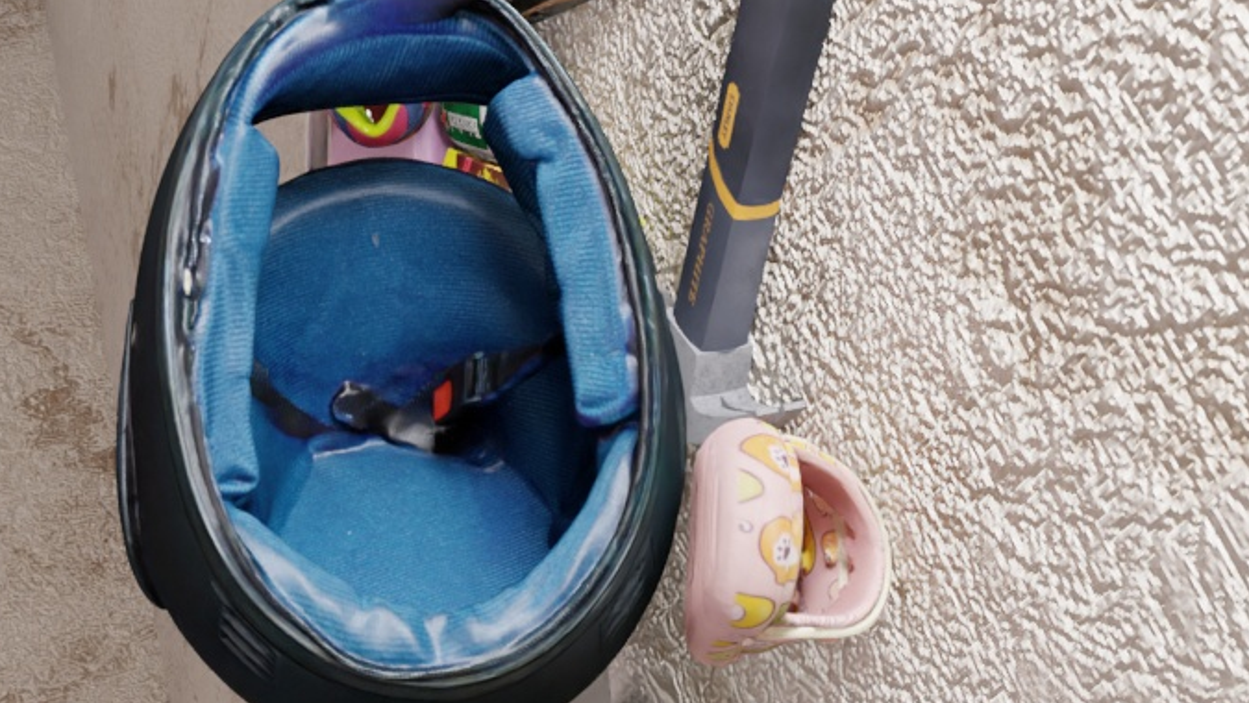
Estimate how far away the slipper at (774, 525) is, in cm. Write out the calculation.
Opposite edges: (748, 417), (746, 654)
True size parallel to the image plane ≈ 9.4 cm
Size in pixels = sqrt((748 - 746)^2 + (654 - 417)^2) = 237 px
Focal length ≈ 1700 px
Distance = focal length * true size / size in pixels = 1700 * 9.4 / 237 = 67.4 cm
